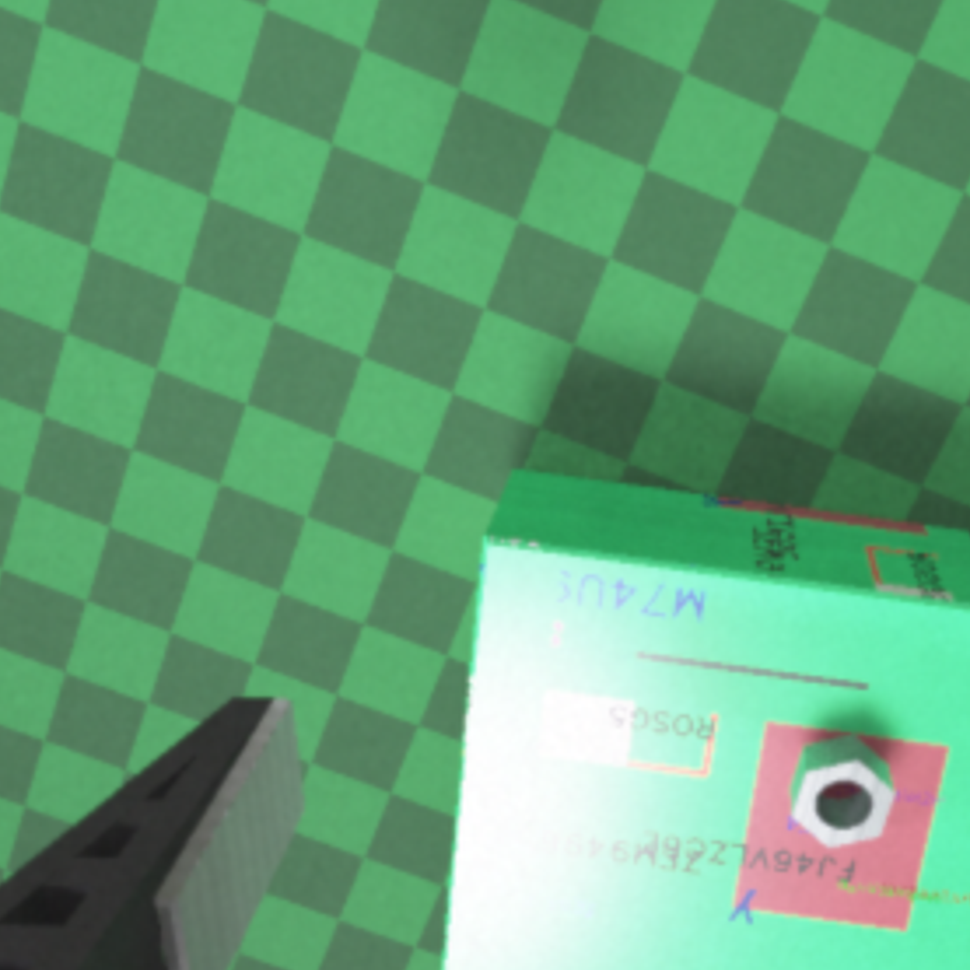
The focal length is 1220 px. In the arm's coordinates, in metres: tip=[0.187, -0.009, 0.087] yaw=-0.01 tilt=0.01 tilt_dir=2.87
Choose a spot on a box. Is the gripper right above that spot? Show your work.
Box: at (705, 723)
Where the gripper would land: (774, 489)
Gap right in the image ≈ -0.011 m
Gap up in the image ≈ -0.025 m
Image right, in the arm's axes = (cos(yaw), sin(yaw)) = (cos(-0.01), sin(-0.01)) = (1.000, -0.010)
Image up, in the arm's axes = (-sin(yaw), cos(yaw)) = (0.010, 1.000)
Move = gap right × image right + gap up × image up = -0.011 × (1.000, -0.010) + (-0.025) × (0.010, 1.000) = (-0.011, -0.025) m
Target = tip + move = (0.187, -0.009) + (-0.011, -0.025) = (0.176, -0.034) m
Length of the move = √((-0.011)² + (-0.025)²) = 0.027 m
Lined up (within 0.02 m)? 0.027 ≥ 0.02, so no
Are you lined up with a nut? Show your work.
Nut: at (842, 810)
Where the gripper would land: (774, 489)
Gap right in the image ≈ 0.009 m
Gap up in the image ≈ -0.038 m
Image right, in the arm's axes = (cos(yaw), sin(yaw)) = (cos(-0.01), sin(-0.01)) = (1.000, -0.010)
Image up, in the arm's axes = (-sin(yaw), cos(yaw)) = (0.010, 1.000)
Move = gap right × image right + gap up × image up = 0.009 × (1.000, -0.010) + (-0.038) × (0.010, 1.000) = (0.009, -0.038) m
Target = tip + move = (0.187, -0.009) + (0.009, -0.038) = (0.196, -0.047) m
Length of the move = √(0.009² + (-0.038)²) = 0.039 m
Lined up (within 0.02 m)? 0.039 ≥ 0.02, so no
